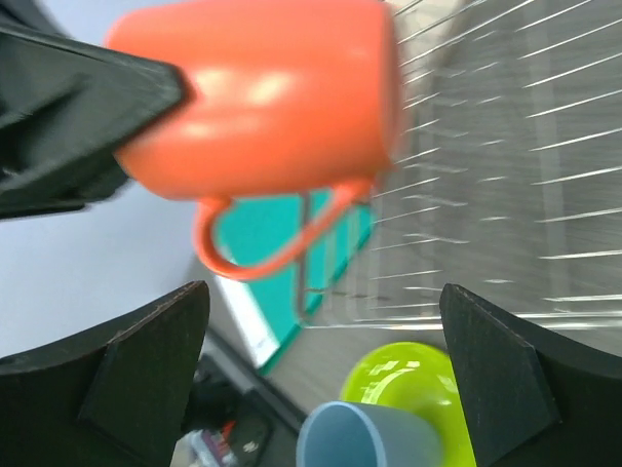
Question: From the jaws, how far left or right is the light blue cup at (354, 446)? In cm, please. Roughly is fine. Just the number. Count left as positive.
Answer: -2

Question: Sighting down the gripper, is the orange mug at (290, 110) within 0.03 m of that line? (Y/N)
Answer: N.

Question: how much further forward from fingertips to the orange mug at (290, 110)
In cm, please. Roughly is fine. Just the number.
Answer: 3

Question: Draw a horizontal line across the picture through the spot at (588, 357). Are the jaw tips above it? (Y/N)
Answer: Y.

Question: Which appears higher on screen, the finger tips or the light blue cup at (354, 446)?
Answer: The finger tips.

